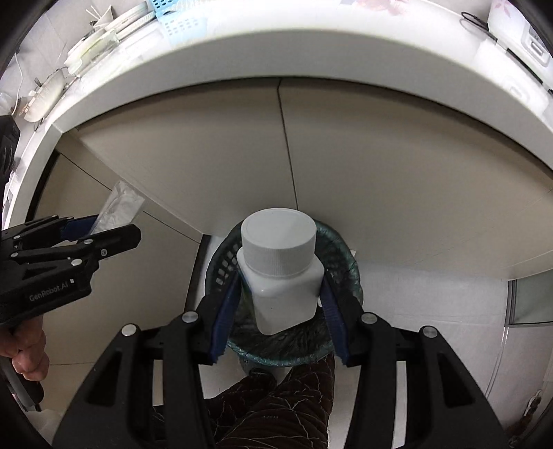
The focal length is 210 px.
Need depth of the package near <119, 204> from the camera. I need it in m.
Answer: 0.141
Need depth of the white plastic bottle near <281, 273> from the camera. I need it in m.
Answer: 0.096
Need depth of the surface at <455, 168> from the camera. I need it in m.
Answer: 0.169
